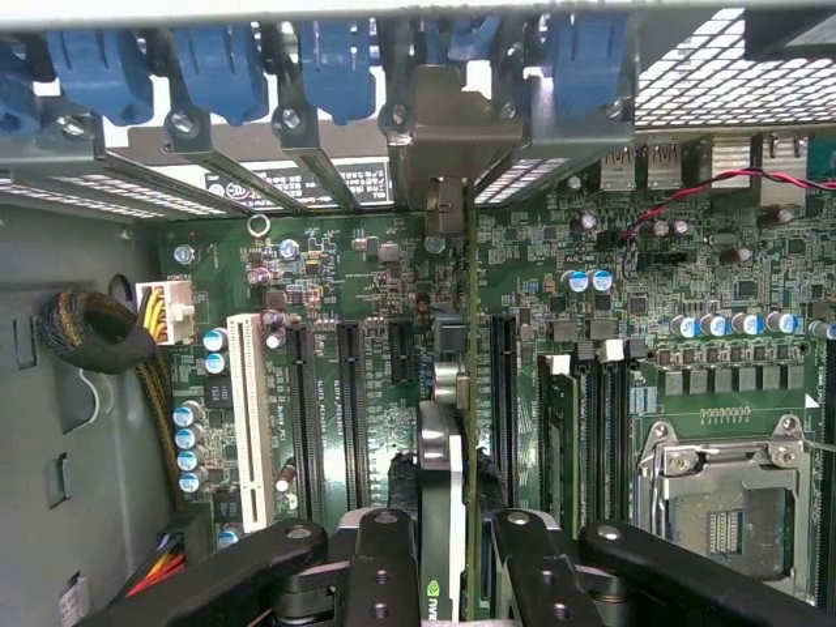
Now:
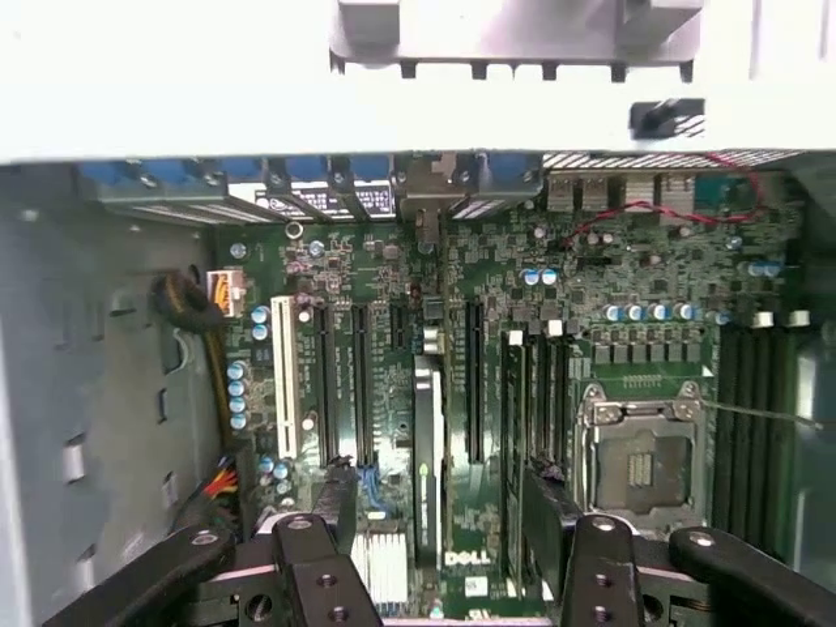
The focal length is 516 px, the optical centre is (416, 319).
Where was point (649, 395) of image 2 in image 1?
[734, 433]
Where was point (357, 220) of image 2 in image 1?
[342, 209]
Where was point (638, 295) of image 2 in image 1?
[718, 303]
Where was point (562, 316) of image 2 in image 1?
[619, 333]
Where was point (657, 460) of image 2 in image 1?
[747, 519]
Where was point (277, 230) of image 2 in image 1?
[236, 226]
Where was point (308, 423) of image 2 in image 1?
[283, 483]
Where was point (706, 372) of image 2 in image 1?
[809, 403]
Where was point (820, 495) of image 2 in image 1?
out of view
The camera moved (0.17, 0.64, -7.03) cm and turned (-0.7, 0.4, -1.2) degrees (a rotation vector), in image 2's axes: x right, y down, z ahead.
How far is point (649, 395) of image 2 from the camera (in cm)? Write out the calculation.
In image 1: (734, 433)
Lens distortion: small
Corrected for the turn = (734, 433) rotated by (0.7, -0.4, 1.2) degrees = (726, 432)
Disparity in x = 726 − 649 = 77 px
Pixels from centre = 726 − 416 = 310 px
Depth = (focal length × move right − pixels from centre × move ahead) ÷ disparity = (516 × 0.17 − 310 × (-7.03)) ÷ 77 = (87.72 − (-2179.3)) ÷ 77 = 2267.02 ÷ 77 = 29.4 cm
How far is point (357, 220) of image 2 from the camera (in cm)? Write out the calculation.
In image 1: (342, 209)
Lens distortion: small
Corrected for the turn = (342, 209) rotated by (0.7, -0.4, 1.2) degrees = (341, 201)
Disparity in y = 201 − 220 = -19 px
Pixels from centre = 201 − 319 = -118 px
Depth = (focal length × move down − pixels from centre × move ahead) ÷ disparity = (516 × 0.64 − (-118) × (-7.03)) ÷ (-19) = (330.24 − 829.54) ÷ (-19) = -499.3 ÷ (-19) = 26.3 cm
